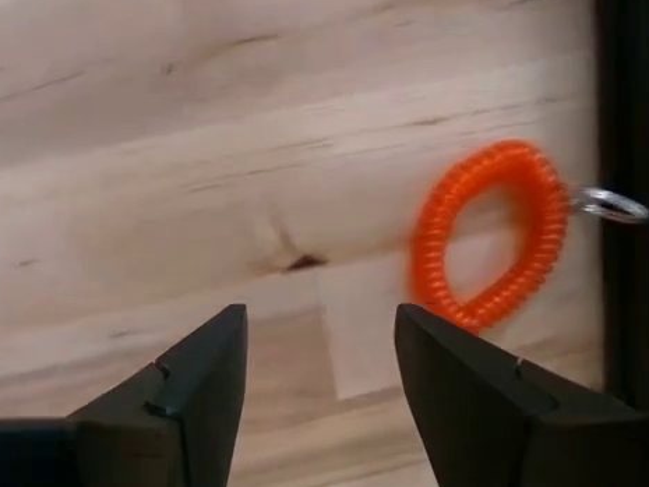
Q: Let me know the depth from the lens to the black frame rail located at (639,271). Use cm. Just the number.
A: 15.5
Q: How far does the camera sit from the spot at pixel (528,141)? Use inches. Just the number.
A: 5.7
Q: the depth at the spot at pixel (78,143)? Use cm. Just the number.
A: 12.9
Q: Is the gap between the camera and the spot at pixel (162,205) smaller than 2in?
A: No
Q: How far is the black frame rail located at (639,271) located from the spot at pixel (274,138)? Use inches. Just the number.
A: 4.9
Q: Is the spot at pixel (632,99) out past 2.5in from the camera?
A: Yes
